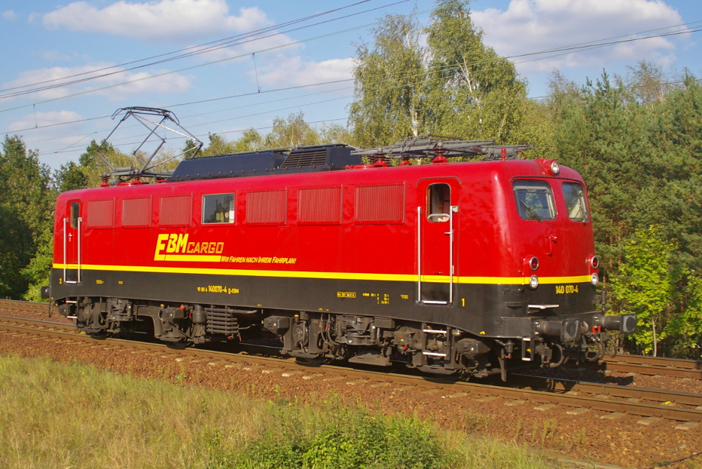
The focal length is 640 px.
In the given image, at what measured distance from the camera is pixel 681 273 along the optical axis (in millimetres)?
20388

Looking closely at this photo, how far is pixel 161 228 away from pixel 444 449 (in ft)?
29.9

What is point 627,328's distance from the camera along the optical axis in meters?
10.3

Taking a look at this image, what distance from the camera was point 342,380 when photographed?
1149 centimetres

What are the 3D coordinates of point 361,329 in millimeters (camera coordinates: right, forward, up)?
(194, 11302, -1680)

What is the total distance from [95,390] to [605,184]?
19.1m

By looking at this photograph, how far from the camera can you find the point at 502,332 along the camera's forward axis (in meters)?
9.64

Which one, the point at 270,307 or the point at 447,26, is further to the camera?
the point at 447,26

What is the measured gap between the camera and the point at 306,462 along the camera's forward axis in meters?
6.80

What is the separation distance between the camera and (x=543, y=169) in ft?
34.4

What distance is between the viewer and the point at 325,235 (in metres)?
11.6

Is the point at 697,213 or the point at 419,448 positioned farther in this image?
the point at 697,213

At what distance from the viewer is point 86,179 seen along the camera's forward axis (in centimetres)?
5524

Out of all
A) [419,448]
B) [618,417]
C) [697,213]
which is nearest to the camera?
[419,448]

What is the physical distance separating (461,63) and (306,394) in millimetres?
30541

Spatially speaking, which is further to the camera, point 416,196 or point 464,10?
point 464,10

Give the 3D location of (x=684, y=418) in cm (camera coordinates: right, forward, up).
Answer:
(462, 885, -254)

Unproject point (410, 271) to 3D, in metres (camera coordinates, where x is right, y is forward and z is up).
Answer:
(0.98, 10.55, -0.62)

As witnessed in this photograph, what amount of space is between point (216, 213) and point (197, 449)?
678 cm

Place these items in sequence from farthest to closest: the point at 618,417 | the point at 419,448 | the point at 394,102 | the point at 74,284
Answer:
the point at 394,102, the point at 74,284, the point at 618,417, the point at 419,448

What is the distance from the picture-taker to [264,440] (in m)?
7.12

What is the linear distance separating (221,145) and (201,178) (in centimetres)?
3302

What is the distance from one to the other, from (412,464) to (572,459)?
83.2 inches
